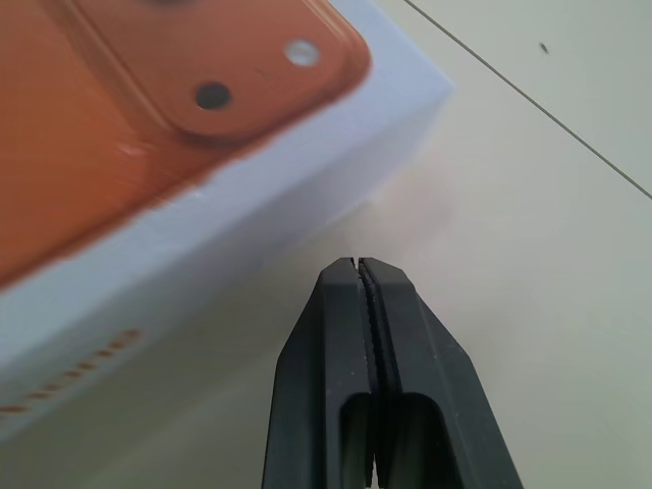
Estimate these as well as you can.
Prompt: Has the point at (345, 283) got more than 0.2 m of space between it and the camera? Yes or no?
Response: no

Prompt: Guess how far the point at (398, 239) is from the lens. A rough figure will do.
Response: 0.12 m

Prompt: quick q: the point at (414, 215) under 0.24 m from the cam? Yes or no?
Response: yes

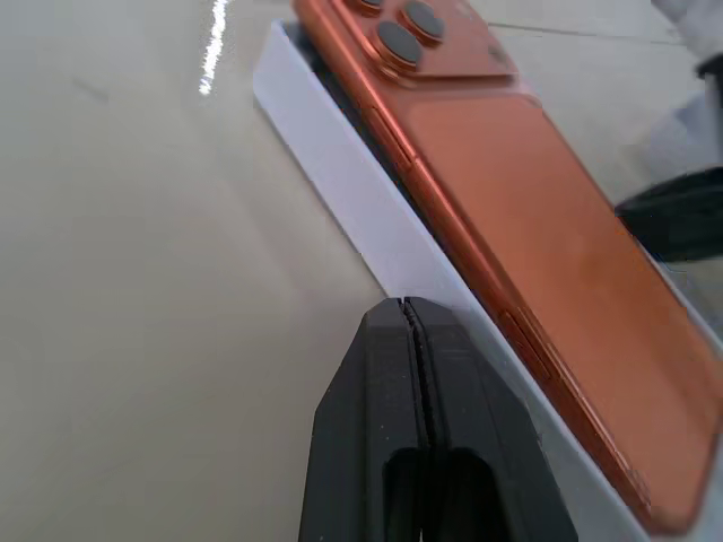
Prompt: Has the point at (310, 267) got more than 0.18 m of space between it and the camera? Yes or no?
Response: no

Prompt: Guess how far the point at (496, 241) is from the lens. A rough figure will do.
Response: 0.10 m

Prompt: quick q: the point at (678, 206) under 0.3 m from the cam? Yes or no?
Response: yes

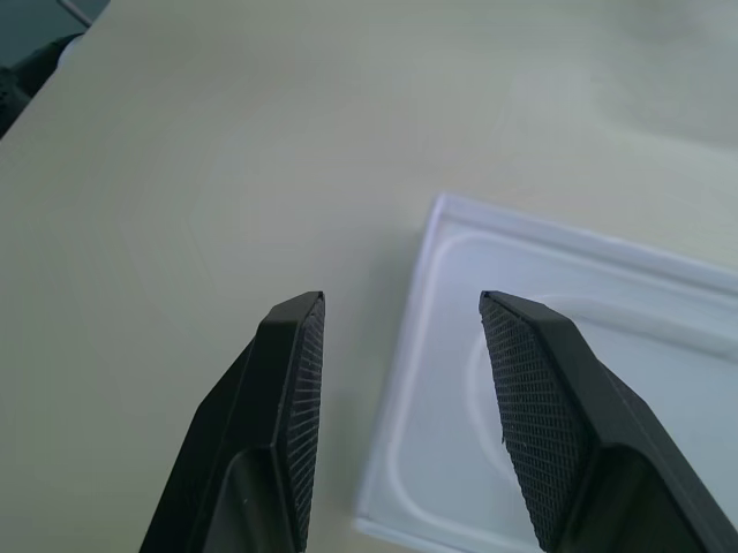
Prompt: Has the point at (514, 242) got more than 0.06 m of space between it and the camera? Yes or no?
Response: yes

Prompt: Guess how far the point at (584, 239) is from the lens. A rough figure will do.
Response: 0.15 m

Prompt: quick q: the point at (46, 99) under 0.1 m from the cam? Yes or no?
Response: no

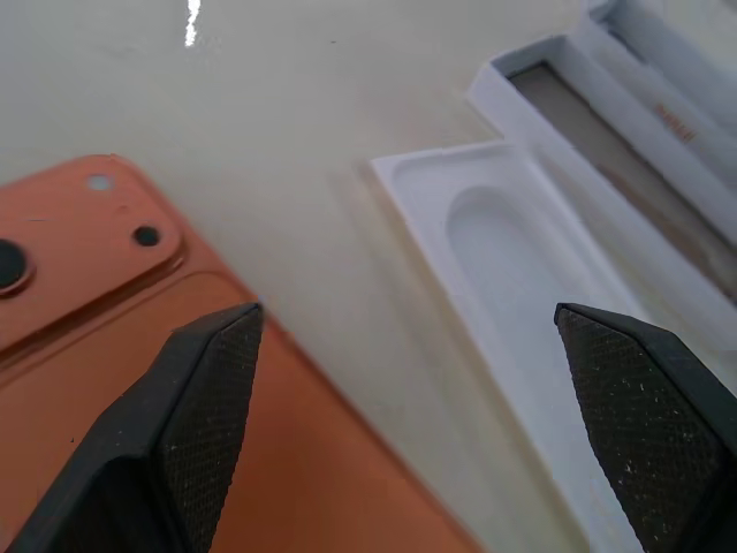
Prompt: Has the point at (440, 379) got more than 0.1 m of space between it and the camera? Yes or no?
Response: yes

Prompt: Guess how far the point at (361, 230) is from the lens. A rough figure will do.
Response: 0.17 m

Prompt: quick q: the point at (504, 283) under 0.44 m from the cam? Yes or no?
Response: yes

